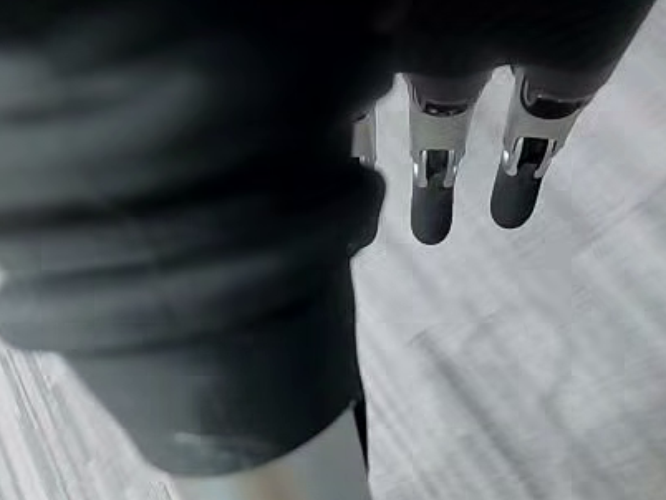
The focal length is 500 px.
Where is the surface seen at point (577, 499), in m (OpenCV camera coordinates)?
(0.252, 0.257, 0.470)

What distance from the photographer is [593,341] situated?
49.7 centimetres

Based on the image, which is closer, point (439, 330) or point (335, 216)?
point (335, 216)

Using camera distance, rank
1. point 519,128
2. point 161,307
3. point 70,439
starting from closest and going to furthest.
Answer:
point 161,307
point 519,128
point 70,439

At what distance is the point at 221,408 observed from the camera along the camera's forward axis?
7.2 centimetres

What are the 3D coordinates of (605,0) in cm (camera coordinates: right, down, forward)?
(3.3, -3.0, 6.2)

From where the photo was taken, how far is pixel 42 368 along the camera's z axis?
3.520 feet

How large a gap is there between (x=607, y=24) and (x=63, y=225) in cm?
7.0

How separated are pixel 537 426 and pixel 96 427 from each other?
78.5 centimetres

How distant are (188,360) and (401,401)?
0.569m

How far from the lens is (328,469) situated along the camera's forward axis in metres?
0.081

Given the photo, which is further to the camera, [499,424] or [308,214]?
[499,424]

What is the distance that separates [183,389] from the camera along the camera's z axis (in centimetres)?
7.0

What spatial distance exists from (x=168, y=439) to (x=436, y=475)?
1.821 ft

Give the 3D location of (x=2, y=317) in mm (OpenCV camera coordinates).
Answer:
(-41, 9, 69)

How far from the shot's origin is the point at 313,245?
64 millimetres

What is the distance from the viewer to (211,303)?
0.063 metres

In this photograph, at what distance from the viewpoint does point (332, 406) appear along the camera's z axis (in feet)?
0.255

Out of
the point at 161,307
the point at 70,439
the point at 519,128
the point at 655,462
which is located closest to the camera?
the point at 161,307

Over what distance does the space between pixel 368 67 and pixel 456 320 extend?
0.549 metres

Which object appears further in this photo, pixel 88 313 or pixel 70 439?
pixel 70 439

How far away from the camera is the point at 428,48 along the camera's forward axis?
65 millimetres

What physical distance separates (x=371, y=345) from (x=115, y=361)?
58.7 centimetres
